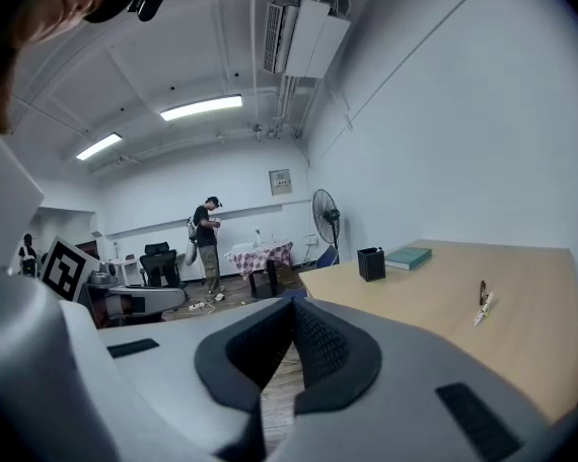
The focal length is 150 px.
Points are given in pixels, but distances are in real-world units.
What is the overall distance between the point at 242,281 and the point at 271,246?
1.370 metres

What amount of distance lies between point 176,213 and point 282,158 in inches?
101.90

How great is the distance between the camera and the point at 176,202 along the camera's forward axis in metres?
2.858

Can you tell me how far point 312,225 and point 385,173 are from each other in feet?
7.184

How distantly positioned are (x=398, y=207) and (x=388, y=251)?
521 mm

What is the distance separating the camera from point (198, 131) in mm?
2473

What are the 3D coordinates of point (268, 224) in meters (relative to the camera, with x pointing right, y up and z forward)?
(-0.438, 0.136, 3.202)

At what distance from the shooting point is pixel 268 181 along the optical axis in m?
3.125

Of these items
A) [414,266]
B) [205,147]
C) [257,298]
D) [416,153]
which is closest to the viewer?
[414,266]

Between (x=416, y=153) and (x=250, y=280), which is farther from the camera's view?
(x=250, y=280)

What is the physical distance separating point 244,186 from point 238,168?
42.6 cm

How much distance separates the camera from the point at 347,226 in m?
2.094

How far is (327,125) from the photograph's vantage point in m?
2.007

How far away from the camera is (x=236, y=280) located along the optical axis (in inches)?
119.96

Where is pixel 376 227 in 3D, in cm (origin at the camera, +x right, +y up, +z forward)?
(92.1, 2.9, 147.4)

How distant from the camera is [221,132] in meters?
2.546

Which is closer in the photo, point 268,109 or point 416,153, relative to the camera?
point 416,153

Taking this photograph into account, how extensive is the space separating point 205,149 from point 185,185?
914mm

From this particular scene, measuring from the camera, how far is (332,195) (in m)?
2.364

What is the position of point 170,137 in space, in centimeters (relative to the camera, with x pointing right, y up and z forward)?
(-247.2, 189.6, 239.3)

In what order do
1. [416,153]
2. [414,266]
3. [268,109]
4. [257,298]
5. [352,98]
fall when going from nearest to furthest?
[414,266], [416,153], [352,98], [257,298], [268,109]

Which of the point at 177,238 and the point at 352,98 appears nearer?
the point at 352,98

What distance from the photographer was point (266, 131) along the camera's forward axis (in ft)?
9.340
